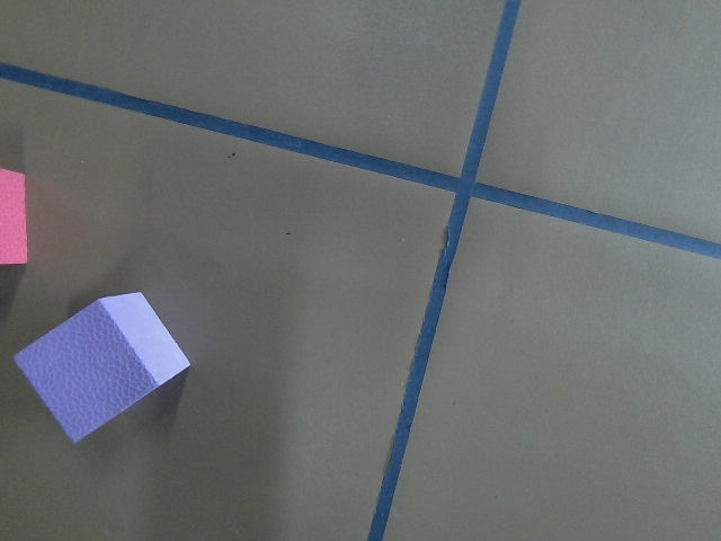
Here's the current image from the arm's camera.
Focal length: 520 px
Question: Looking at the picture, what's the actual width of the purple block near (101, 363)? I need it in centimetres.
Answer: 8 centimetres

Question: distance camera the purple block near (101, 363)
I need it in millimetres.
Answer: 287 millimetres

